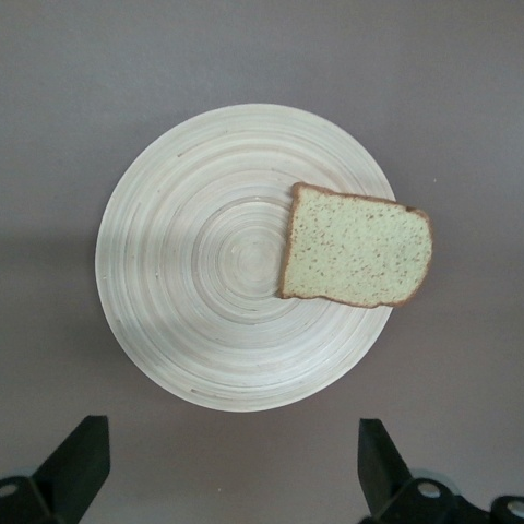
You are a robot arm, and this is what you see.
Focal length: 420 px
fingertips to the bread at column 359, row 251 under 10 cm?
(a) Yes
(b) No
b
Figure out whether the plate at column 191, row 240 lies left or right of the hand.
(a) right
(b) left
b
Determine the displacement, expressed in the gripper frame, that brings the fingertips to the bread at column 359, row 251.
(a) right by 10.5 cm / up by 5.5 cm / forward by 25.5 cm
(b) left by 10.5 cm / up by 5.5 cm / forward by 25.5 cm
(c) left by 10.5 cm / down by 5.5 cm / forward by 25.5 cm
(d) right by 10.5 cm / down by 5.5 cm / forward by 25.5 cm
a
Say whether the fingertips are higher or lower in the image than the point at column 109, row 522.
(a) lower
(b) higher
b
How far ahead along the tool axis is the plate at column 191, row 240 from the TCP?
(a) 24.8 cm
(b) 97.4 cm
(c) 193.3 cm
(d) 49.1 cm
a
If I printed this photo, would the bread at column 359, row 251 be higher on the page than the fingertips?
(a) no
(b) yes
b
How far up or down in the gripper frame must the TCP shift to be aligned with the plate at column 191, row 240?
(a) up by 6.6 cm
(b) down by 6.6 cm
a
